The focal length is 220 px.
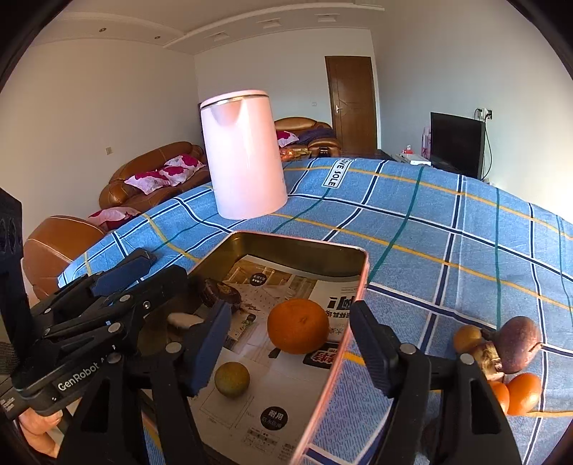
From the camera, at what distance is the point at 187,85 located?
302.4cm

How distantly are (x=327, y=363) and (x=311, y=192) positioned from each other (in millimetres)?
326

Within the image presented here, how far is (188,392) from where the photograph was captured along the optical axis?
5.7 centimetres

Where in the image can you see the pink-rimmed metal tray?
(358, 286)

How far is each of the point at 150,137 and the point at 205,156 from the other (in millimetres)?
969

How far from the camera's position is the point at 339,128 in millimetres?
3699

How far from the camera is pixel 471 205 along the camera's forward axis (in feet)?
0.842

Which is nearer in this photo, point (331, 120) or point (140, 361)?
point (140, 361)

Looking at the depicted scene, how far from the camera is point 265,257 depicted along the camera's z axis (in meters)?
0.252

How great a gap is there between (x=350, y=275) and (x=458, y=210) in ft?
0.748

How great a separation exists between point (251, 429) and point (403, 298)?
173mm

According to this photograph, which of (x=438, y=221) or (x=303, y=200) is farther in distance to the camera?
(x=303, y=200)

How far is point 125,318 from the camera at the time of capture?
0.272 ft

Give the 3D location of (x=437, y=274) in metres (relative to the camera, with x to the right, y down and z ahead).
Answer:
(0.163, 0.031, 0.202)

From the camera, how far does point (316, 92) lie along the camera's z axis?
10.888 ft

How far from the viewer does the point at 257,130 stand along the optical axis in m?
0.307

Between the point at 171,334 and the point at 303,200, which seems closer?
the point at 171,334

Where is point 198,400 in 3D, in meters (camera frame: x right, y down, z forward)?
(-0.069, 0.117, 0.127)
